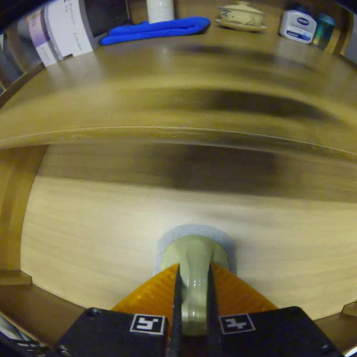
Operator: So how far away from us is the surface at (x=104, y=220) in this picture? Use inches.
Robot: around 8.1 inches
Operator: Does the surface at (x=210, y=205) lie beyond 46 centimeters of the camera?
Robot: no
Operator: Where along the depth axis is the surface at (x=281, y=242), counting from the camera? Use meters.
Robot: around 0.173 meters
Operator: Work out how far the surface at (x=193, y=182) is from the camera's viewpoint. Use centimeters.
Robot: around 22.0 centimeters
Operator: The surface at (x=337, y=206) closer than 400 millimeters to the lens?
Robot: yes
